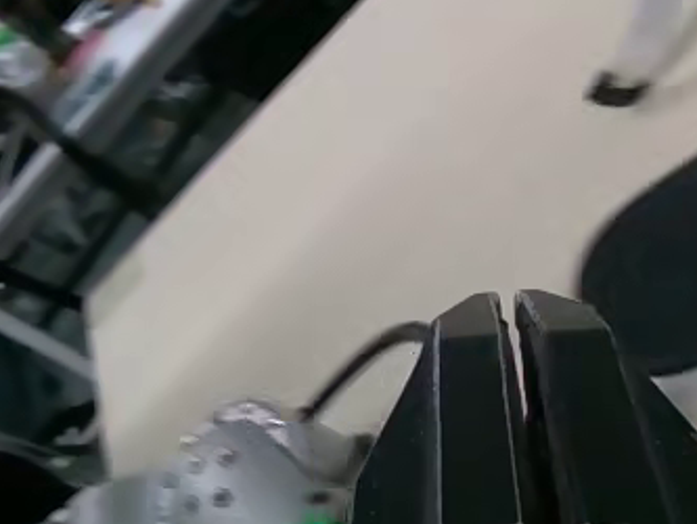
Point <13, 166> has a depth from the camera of 1.230 meters.
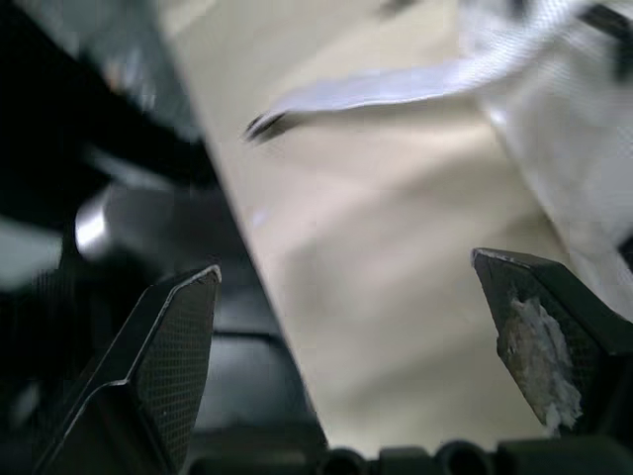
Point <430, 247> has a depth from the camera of 0.136 meters.
